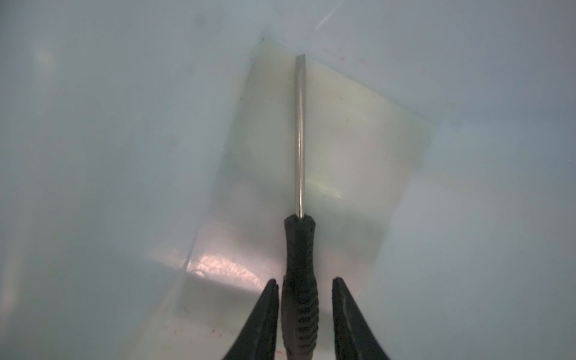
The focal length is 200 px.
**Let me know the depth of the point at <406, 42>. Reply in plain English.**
That's 0.099 meters.

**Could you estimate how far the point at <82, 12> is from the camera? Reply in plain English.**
It's about 0.082 meters away.

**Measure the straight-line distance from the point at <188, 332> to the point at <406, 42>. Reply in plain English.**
Best guess: 0.188 meters.

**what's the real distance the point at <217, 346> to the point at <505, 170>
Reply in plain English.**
About 0.200 meters, straight-line.

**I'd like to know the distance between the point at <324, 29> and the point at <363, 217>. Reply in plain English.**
About 0.093 meters, straight-line.

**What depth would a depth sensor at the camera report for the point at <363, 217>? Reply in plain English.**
Around 0.117 meters.

